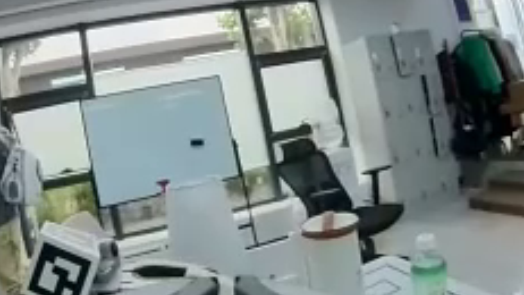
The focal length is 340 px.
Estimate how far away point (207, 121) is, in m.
2.90
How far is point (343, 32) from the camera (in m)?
3.61
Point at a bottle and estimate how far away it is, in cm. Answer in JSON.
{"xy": [429, 268], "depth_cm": 49.2}
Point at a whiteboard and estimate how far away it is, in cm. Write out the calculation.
Location: (162, 132)
Edges: (88, 154), (228, 125)
Size in pixels = √((228 - 88)² + (154 - 125)²) = 143 px
Real size ≈ 118.3 cm
Depth = focal length · real size / size in pixels = 340 · 118.3 / 143 = 281.3 cm
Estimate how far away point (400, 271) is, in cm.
80.9
